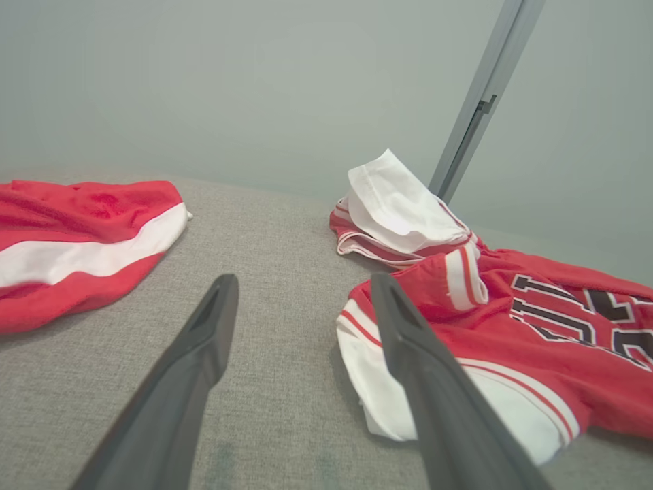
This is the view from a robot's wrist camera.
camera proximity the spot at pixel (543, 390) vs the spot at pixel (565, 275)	The spot at pixel (543, 390).
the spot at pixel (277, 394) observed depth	0.173 m.
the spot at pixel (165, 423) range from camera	0.061 m.
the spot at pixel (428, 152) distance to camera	0.648 m.
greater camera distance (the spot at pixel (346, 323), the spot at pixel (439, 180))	The spot at pixel (439, 180).
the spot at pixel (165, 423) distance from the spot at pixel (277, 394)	0.121 m.
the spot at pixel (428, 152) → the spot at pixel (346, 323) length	0.548 m.
